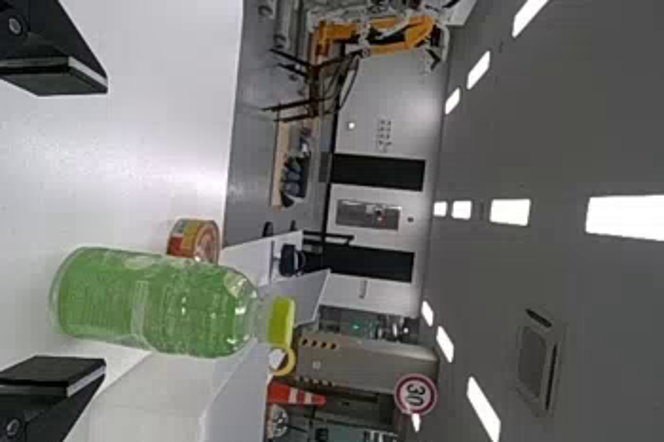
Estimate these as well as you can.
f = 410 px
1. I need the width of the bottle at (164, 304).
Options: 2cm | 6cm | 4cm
6cm
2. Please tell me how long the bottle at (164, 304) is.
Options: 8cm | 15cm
15cm
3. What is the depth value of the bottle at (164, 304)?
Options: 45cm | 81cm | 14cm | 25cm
25cm
